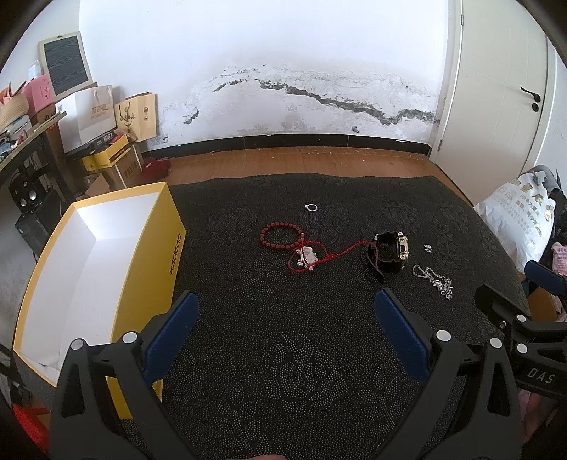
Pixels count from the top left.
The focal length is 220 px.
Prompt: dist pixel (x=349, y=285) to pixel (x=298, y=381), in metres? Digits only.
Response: 0.147

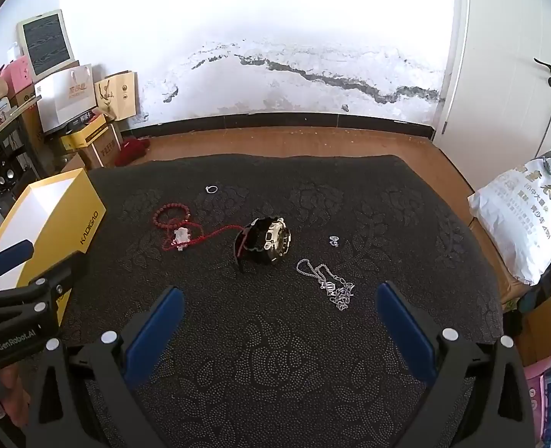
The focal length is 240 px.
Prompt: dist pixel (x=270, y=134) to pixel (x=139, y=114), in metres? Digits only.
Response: 1.048

